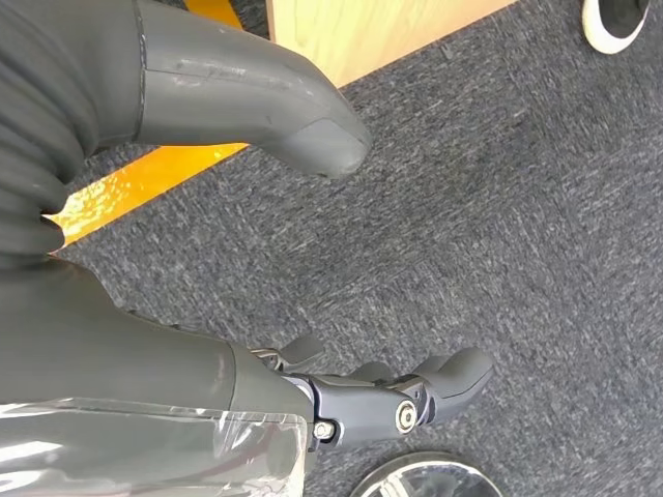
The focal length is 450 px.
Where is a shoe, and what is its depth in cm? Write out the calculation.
Location: (614, 36)
Opposite edges: (583, 26), (641, 26)
Span in pixels = 641 - 583 = 58 px
Actual span: about 10.7 cm
Depth = focal length * actual span / span in pixels = 450 * 10.7 / 58 = 83.0 cm
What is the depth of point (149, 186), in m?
0.697
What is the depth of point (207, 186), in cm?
71.2
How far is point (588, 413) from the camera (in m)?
0.847
